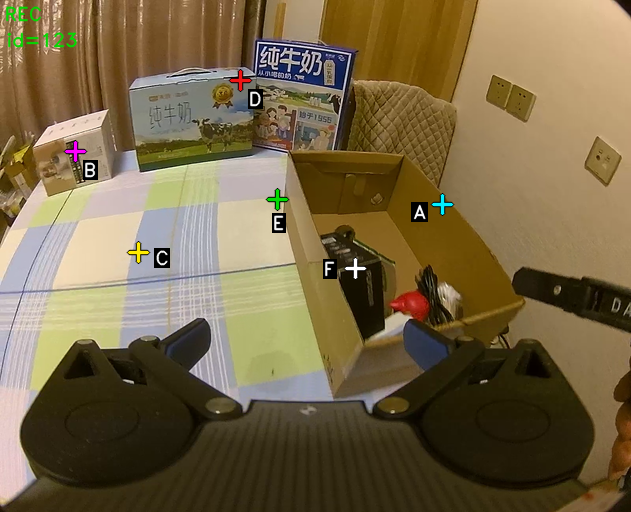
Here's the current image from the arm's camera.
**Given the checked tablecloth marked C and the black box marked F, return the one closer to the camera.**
black box

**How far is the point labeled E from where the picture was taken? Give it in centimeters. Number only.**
55.9

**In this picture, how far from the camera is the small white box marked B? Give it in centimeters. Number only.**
45.8

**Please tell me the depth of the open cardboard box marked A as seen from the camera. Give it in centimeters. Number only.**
40.4

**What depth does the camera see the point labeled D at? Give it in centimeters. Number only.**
53.0

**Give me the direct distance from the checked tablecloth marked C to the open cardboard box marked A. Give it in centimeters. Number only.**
47.9

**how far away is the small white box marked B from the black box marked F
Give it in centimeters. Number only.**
61.8

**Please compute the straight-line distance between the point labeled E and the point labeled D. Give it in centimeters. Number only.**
27.2

